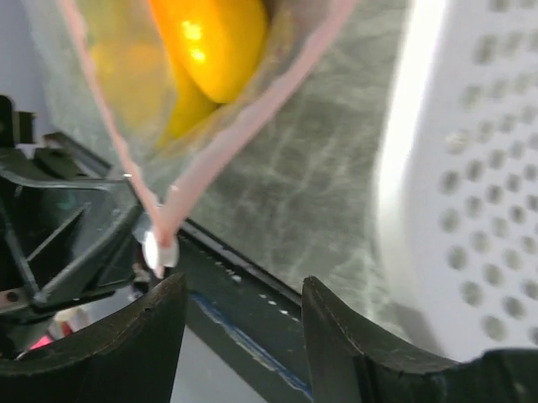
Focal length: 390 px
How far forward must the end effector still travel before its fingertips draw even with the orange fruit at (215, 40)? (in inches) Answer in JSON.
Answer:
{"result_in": 4.9}
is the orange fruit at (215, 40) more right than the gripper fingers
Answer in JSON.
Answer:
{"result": false}
